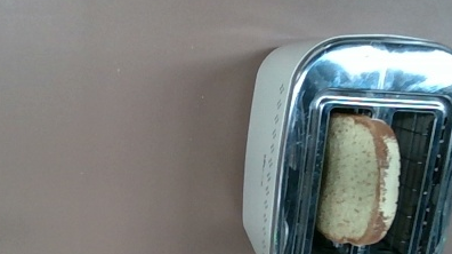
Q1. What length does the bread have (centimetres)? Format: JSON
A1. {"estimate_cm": 10.2}

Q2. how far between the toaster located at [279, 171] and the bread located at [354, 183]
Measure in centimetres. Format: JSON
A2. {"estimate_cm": 6.0}

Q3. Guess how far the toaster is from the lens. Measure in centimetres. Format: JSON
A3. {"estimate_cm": 37.5}

